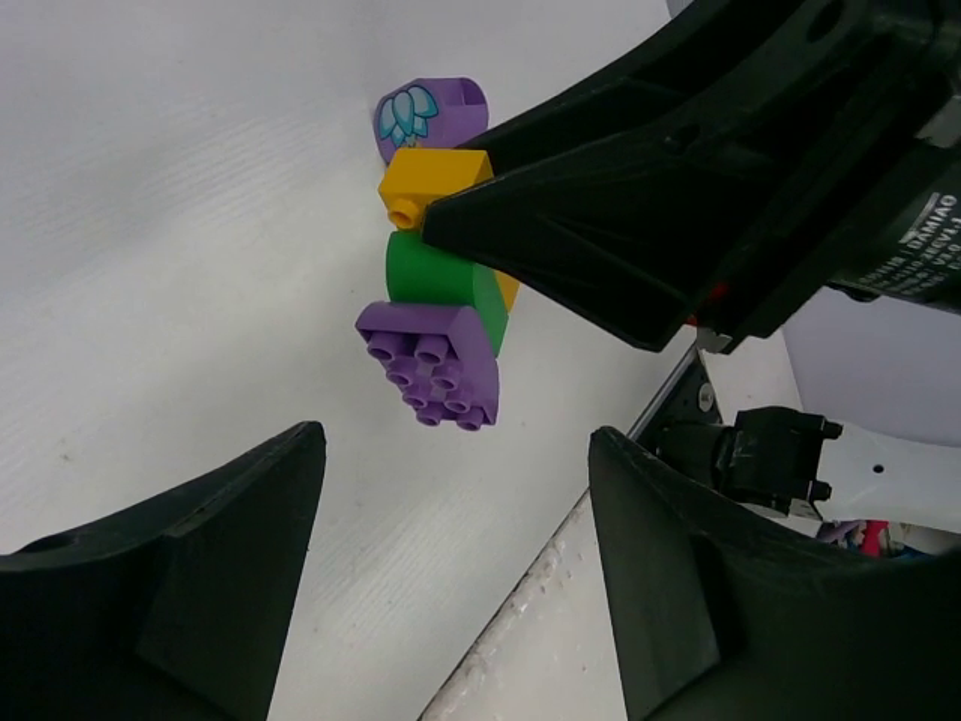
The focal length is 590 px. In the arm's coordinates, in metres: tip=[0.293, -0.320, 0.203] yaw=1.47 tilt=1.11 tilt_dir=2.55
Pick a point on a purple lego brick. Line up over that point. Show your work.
Purple lego brick: pixel (436, 353)
Going straight down, the gripper lands at: (207, 411)
Offset right in the image ~ 0.013 m
Offset up in the image ~ 0.022 m
Image right, in the arm's axes = (cos(yaw), sin(yaw)) = (cos(1.47), sin(1.47)) = (0.101, 0.995)
Image up, in the arm's axes = (-sin(yaw), cos(yaw)) = (-0.995, 0.101)
Move = offset right * image right + offset up * image up = 0.013 * (0.101, 0.995) + 0.022 * (-0.995, 0.101) = (-0.021, 0.015) m
Goal = tip + move = (0.293, -0.320) + (-0.021, 0.015) = (0.272, -0.305) m
Length of the move = sqrt((-0.021)**2 + 0.015**2) = 0.026 m
Lined up to begin with (within 0.02 m)? 0.026 >= 0.02, so no
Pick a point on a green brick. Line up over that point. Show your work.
Green brick: pixel (425, 274)
Going straight down, the gripper lands at: (207, 411)
Offset right in the image ~ 0.017 m
Offset up in the image ~ 0.048 m
Image right, in the arm's axes = (cos(yaw), sin(yaw)) = (cos(1.47), sin(1.47)) = (0.101, 0.995)
Image up, in the arm's axes = (-sin(yaw), cos(yaw)) = (-0.995, 0.101)
Move = offset right * image right + offset up * image up = 0.017 * (0.101, 0.995) + 0.048 * (-0.995, 0.101) = (-0.046, 0.022) m
Goal = tip + move = (0.293, -0.320) + (-0.046, 0.022) = (0.247, -0.298) m
Length of the move = sqrt((-0.046)**2 + 0.022**2) = 0.051 m
Lined up to begin with (within 0.02 m)? 0.051 >= 0.02, so no
